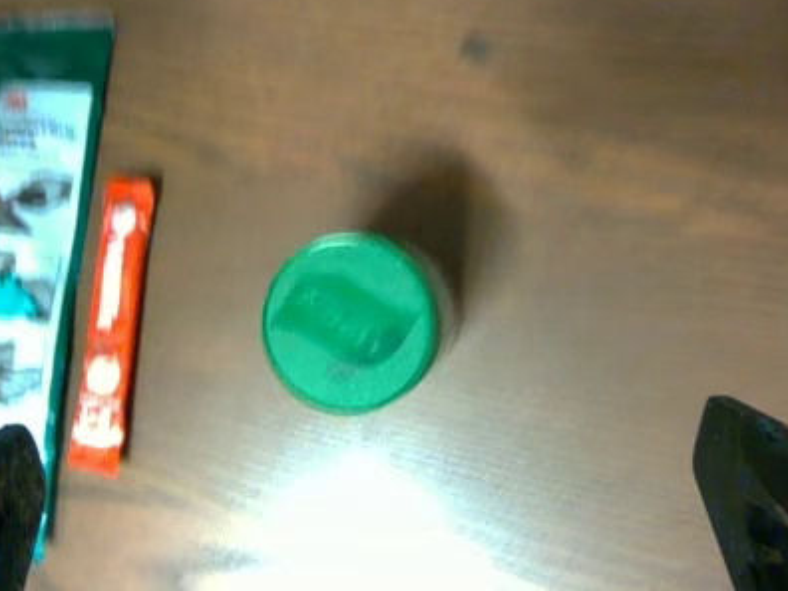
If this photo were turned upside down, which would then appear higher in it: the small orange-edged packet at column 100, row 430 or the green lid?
the small orange-edged packet
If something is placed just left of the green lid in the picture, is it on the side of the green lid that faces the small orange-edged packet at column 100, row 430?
yes
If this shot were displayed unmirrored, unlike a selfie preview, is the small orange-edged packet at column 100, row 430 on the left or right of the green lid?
left
